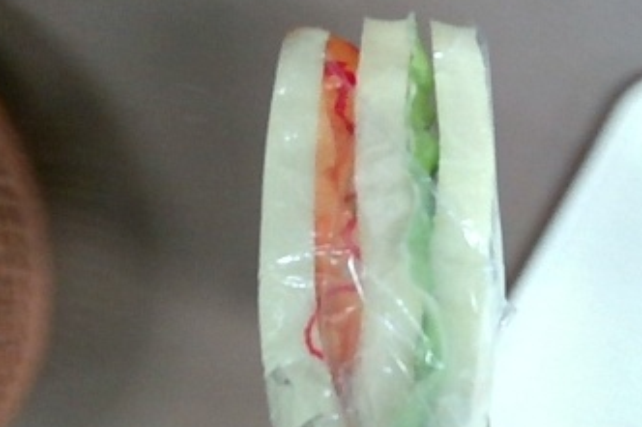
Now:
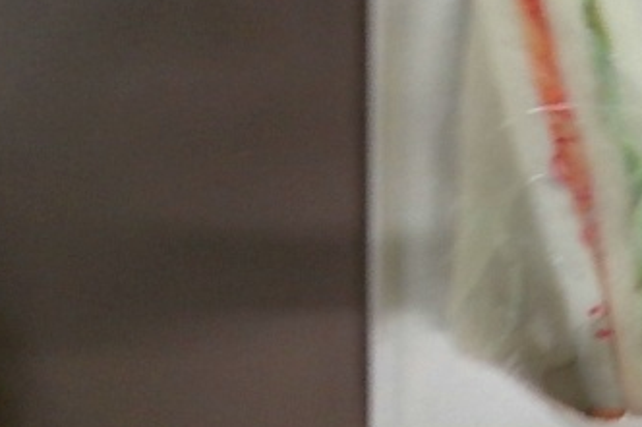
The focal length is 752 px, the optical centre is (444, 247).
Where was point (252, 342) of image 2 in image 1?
hidden
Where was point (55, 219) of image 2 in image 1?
hidden
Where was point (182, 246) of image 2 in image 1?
hidden
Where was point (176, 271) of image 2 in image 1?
hidden
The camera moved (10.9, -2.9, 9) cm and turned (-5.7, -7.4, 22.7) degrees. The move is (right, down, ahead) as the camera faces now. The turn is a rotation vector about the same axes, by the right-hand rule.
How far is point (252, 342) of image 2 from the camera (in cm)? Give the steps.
Match in image 1: hidden, so can't triangulate
Depth ~ 31.4 cm
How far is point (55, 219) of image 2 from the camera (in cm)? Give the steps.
Match in image 1: hidden, so can't triangulate
Depth ~ 28.9 cm
